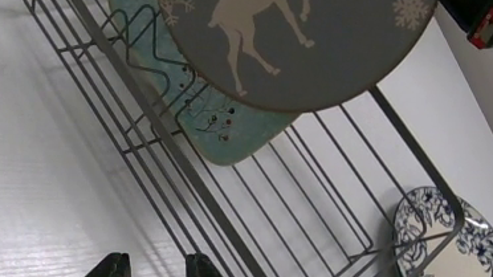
Where's the grey deer plate @ (x=292, y=4) relative to the claw, left or right?
right
Please estimate how far the dish rack @ (x=294, y=220) lies ahead of the gripper tips along its pointing axis. Use inches. Leave out the unit.
9.3
Would the gripper still be short of the grey deer plate @ (x=292, y=4) after advancing 20 in in the direction it points?
No
Does the end effector need a leftward or rightward shift to align with the dish rack @ (x=294, y=220)?
right
